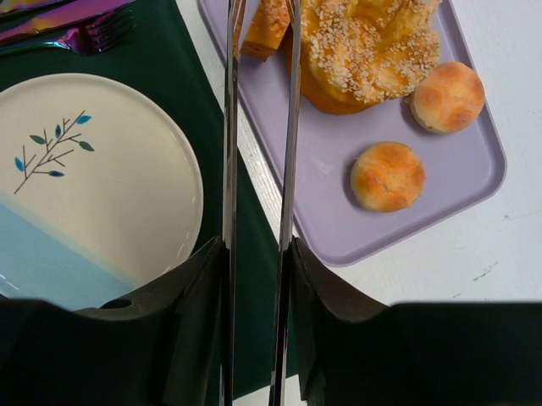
- gripper tip distance to the bread @ (x=265, y=25) (centimetres): 16.8
